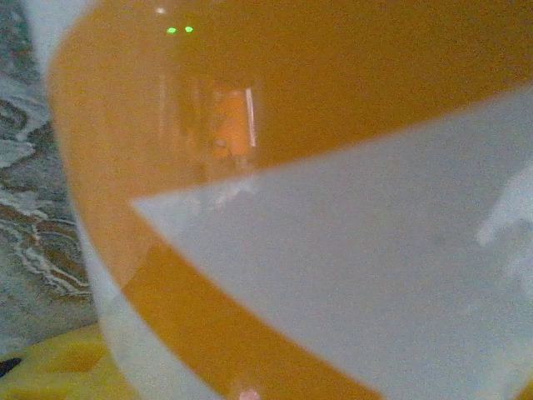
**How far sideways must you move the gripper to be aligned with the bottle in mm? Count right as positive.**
5

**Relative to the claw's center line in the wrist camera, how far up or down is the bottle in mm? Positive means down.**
-47

